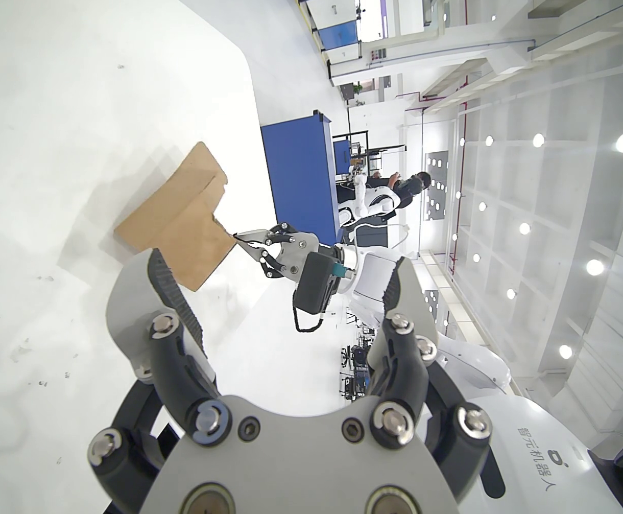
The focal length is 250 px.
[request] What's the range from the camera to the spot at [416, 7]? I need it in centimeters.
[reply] It's about 509.2cm away.
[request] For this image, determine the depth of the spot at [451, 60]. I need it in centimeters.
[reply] I'd say 526.9cm.
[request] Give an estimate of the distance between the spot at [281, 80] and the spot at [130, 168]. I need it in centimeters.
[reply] They're about 354.5cm apart.
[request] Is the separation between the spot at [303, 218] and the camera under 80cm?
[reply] nope
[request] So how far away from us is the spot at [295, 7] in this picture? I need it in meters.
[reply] Estimated at 3.934m.
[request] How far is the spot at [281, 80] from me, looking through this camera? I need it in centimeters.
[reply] It's 308.4cm away.
